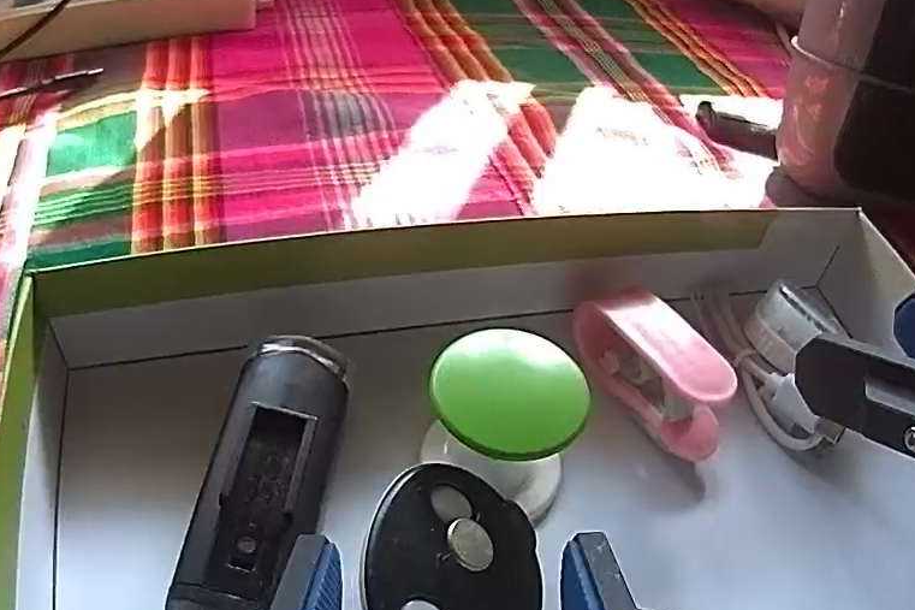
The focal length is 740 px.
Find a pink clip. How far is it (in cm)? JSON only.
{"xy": [653, 360], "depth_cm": 17.0}
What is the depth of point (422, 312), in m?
0.194
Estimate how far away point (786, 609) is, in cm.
15.6
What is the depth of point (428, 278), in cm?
18.6
